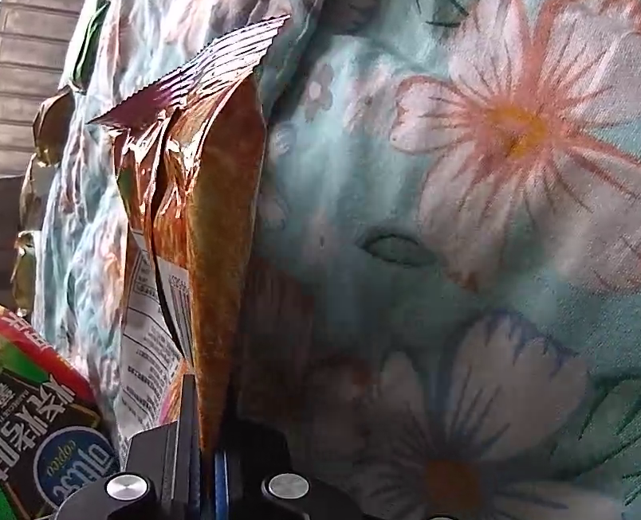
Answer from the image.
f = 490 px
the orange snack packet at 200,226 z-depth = 8.9 centimeters
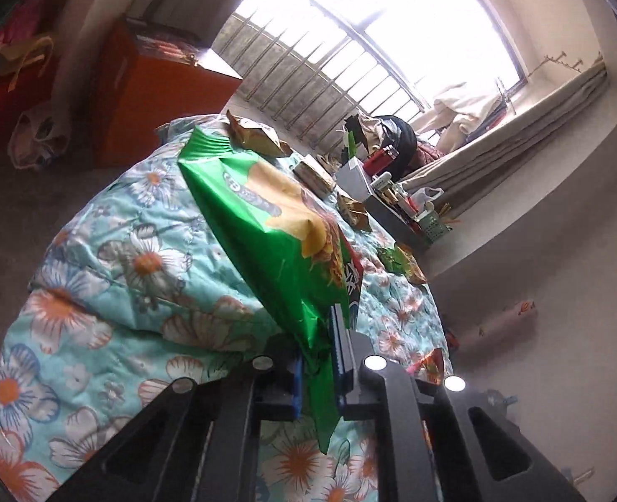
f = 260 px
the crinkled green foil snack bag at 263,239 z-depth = 8.2 centimeters
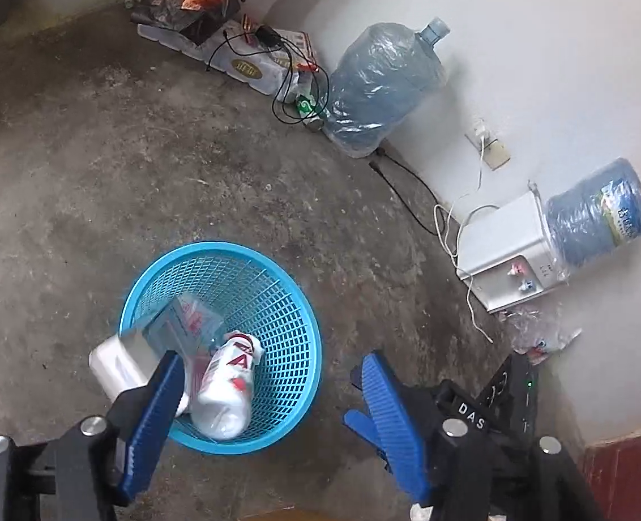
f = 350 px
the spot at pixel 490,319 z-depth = 123.2 centimeters
